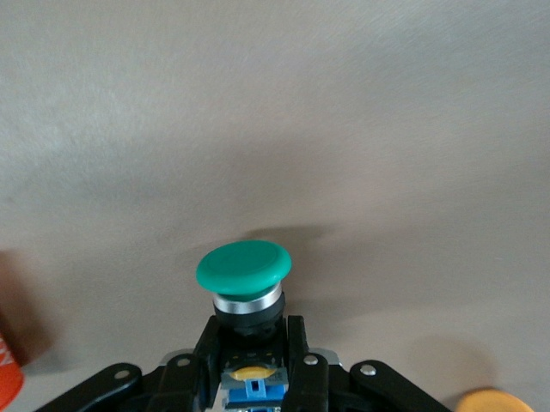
- How far into the scene is the green button near (242,283), counting from the camera?
- Its depth is about 12.3 cm.
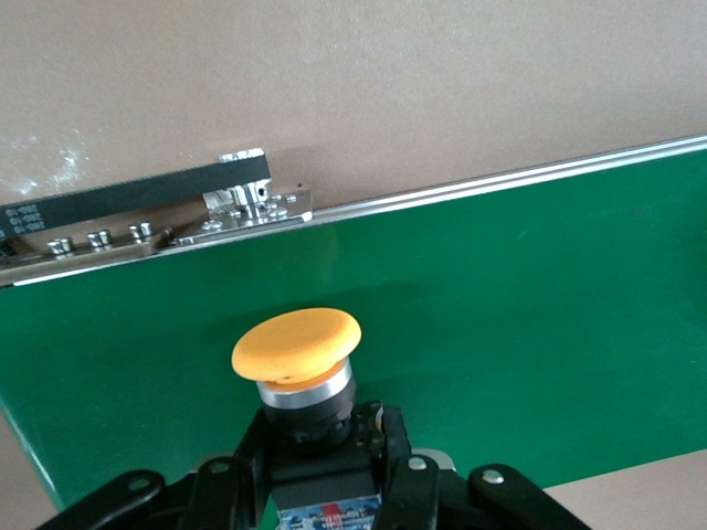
- How far into the scene is the orange-yellow button near (296,345), counting from the camera?
- Its depth is about 12.0 cm.
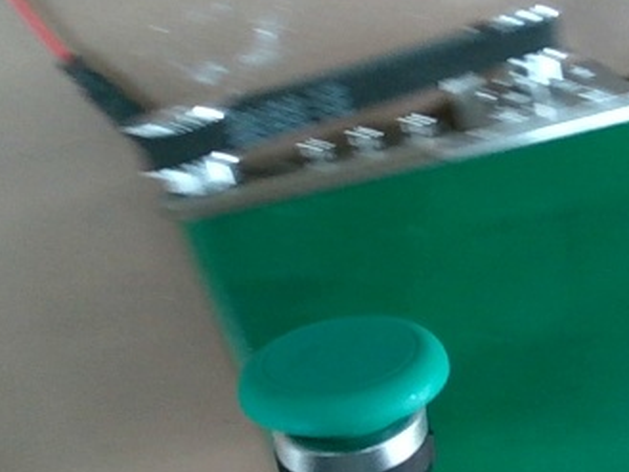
- How far into the scene is the green-capped button near (345,377), counting from the camera?
- Its depth is about 13.0 cm.
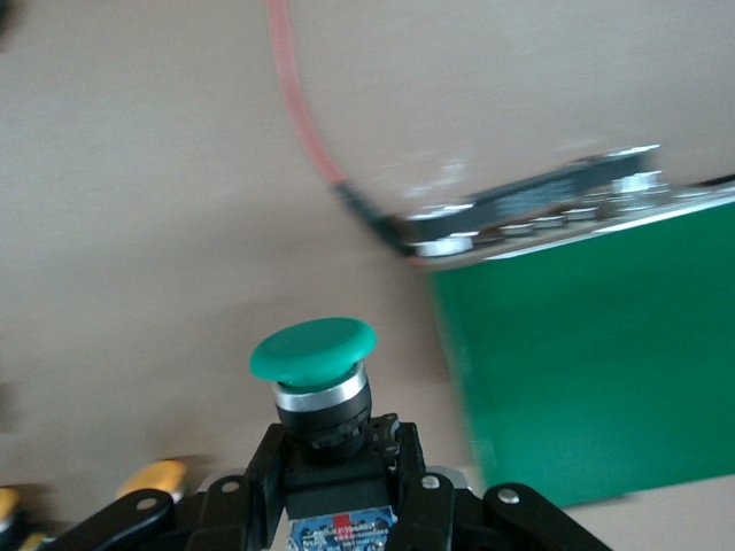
- How far into the scene is the green-capped button near (314,350), counting from the camera?
- Its depth is about 12.8 cm.
